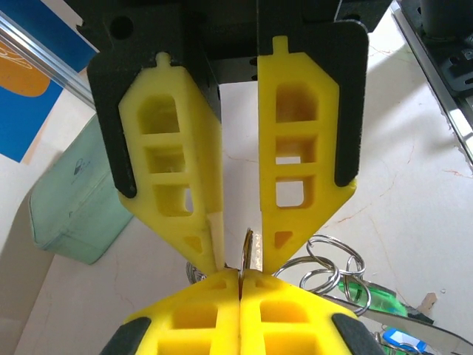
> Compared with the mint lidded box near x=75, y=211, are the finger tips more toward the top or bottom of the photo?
bottom
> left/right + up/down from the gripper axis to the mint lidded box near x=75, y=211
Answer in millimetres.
left: 256mm, then down: 170mm
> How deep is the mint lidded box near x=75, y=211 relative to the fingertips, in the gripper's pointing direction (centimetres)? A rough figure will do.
31cm
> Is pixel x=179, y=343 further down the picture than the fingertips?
yes
